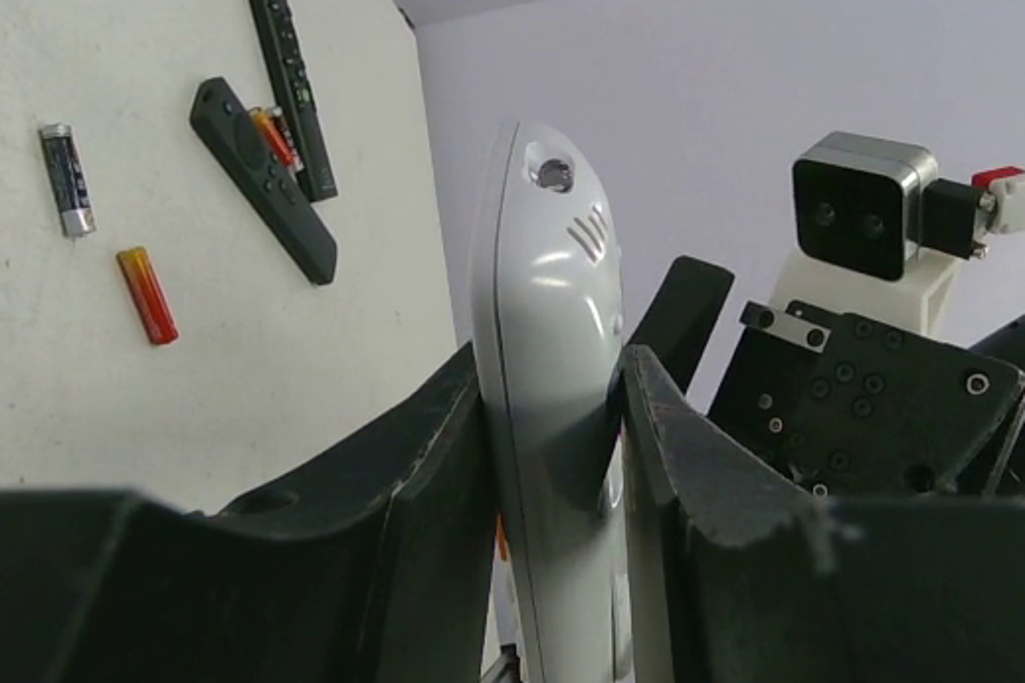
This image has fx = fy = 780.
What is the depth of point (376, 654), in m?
0.064
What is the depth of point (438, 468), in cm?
8.7
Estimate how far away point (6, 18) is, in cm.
28.9
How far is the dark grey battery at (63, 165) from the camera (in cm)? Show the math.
Physical size ≈ 4.3 cm
Endpoints: (53, 126), (82, 237)
Apparent size = sqrt((82 - 53)^2 + (237 - 126)^2) = 115 px
Distance = focal length * physical size / apparent size = 780 * 4.3 / 115 = 29.2 cm
